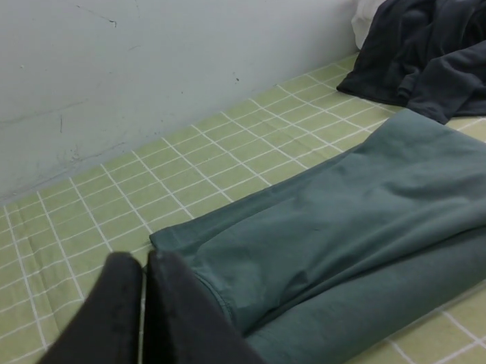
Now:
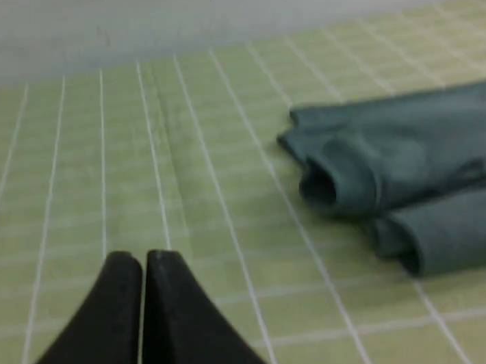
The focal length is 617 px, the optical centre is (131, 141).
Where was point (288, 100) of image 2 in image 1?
[146, 224]
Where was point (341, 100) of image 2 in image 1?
[191, 216]
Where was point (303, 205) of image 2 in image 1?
hidden
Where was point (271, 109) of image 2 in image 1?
[134, 237]
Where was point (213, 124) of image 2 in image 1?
[84, 265]
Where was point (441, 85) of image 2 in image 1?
[268, 184]
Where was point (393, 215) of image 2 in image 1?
[245, 344]
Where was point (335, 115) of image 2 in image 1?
[187, 235]
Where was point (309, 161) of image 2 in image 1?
hidden
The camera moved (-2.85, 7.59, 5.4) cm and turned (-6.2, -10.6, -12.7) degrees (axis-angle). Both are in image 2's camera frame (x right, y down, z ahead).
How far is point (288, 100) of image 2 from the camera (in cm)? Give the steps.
Match in image 1: (146, 224)
Lens distortion: small
With the camera's turn undone = (146, 224) rotated by (6.2, 10.6, 12.7) degrees = (249, 172)
Disparity in y = 172 - 100 = 72 px
Pixels from centre = 172 - 141 = 31 px
Depth = (focal length * move down - pixels from centre * move ahead) / disparity = (617 * 7.59 - 31 * 5.4) / 72 = (4683.03 - 167.4) / 72 = 4515.63 / 72 = 62.7 cm
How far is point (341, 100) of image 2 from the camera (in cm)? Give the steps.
Match in image 1: (191, 216)
Lens distortion: small
With the camera's turn undone = (191, 216) rotated by (6.2, 10.6, 12.7) degrees = (297, 175)
Disparity in y = 175 - 100 = 75 px
Pixels from centre = 175 - 141 = 34 px
Depth = (focal length * move down - pixels from centre * move ahead) / disparity = (617 * 7.59 - 34 * 5.4) / 75 = (4683.03 - 183.6) / 75 = 4499.43 / 75 = 60.0 cm
